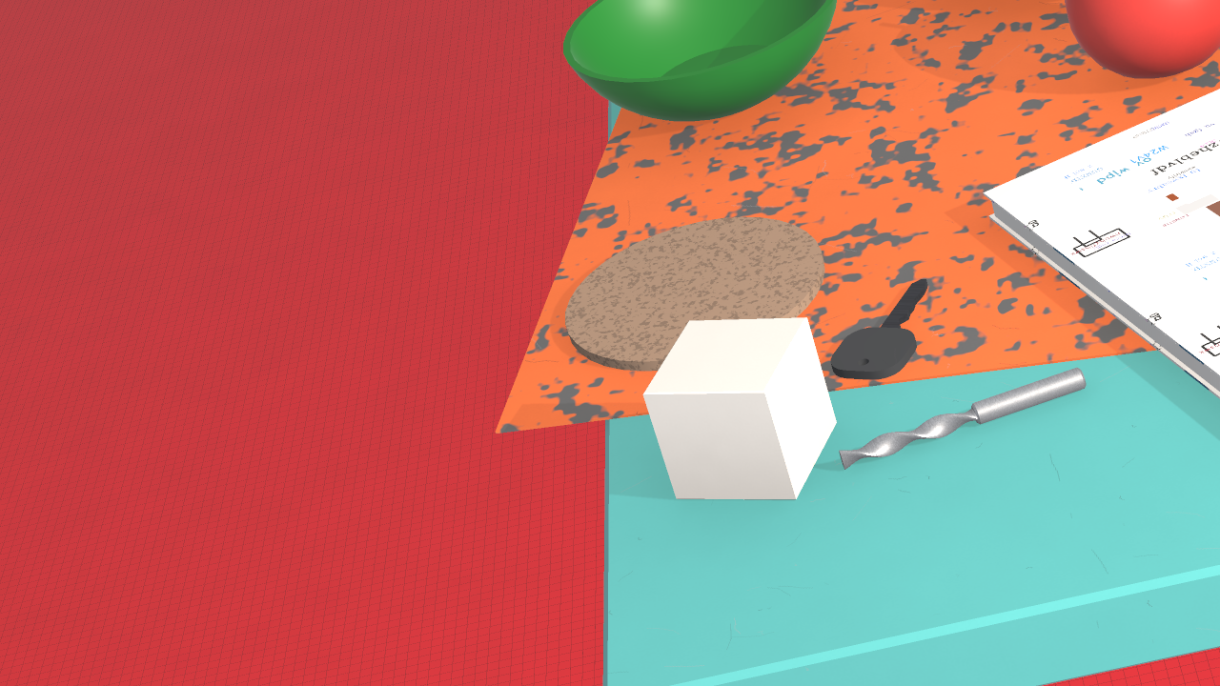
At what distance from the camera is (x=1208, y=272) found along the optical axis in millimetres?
918

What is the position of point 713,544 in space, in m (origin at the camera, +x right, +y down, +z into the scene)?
(0.032, 0.063, 0.884)

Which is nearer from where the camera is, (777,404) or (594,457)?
(777,404)

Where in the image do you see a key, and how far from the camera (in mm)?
[880, 343], 950 mm

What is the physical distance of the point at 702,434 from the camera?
89.1 cm

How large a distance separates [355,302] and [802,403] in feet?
5.493

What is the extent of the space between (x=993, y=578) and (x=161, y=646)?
1.408 m

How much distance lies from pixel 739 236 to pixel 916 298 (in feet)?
0.305

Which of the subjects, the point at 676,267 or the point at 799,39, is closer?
the point at 676,267

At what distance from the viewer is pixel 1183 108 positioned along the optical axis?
3.331 feet

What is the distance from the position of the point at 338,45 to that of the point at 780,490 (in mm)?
2235

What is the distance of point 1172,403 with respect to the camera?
0.881 meters

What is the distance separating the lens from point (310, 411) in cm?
239.9

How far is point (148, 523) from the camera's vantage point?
2.314 metres

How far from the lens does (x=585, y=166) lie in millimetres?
2651

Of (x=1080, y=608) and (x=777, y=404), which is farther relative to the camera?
(x=777, y=404)

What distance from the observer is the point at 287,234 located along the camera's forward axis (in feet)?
8.866

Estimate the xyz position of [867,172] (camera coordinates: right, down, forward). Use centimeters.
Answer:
(9.7, -6.4, 106.2)
